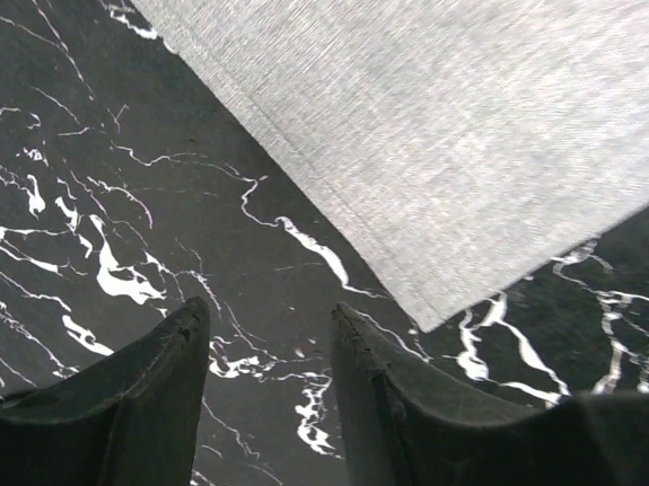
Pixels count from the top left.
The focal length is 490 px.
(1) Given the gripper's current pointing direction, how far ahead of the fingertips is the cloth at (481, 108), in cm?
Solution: 8.8
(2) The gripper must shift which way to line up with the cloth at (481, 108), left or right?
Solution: right
